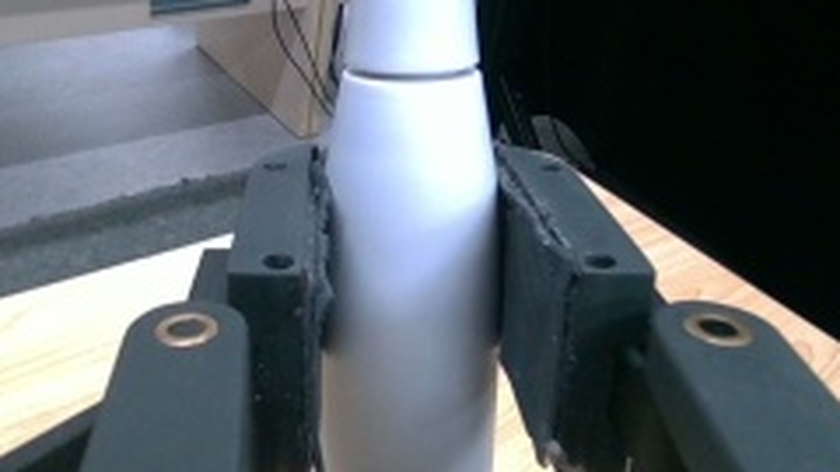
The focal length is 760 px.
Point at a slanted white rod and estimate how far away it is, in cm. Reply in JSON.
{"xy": [411, 162], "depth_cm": 8.7}
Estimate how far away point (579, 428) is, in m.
0.08
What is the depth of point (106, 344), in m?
0.40
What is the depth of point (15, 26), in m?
1.32
